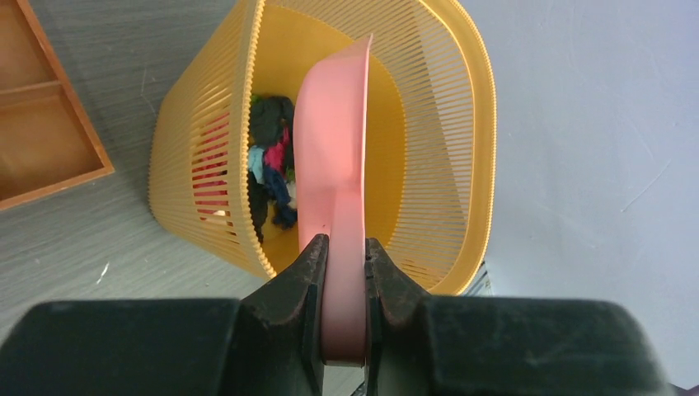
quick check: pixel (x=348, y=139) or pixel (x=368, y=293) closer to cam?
pixel (x=368, y=293)
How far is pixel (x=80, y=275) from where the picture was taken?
36.2 centimeters
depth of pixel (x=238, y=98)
19.1 centimeters
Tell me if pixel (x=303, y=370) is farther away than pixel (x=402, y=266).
no
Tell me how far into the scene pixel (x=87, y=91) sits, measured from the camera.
36.5 centimeters
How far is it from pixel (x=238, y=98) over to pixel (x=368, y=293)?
14.4 centimeters
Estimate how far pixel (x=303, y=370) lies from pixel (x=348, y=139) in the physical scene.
10.5 centimeters
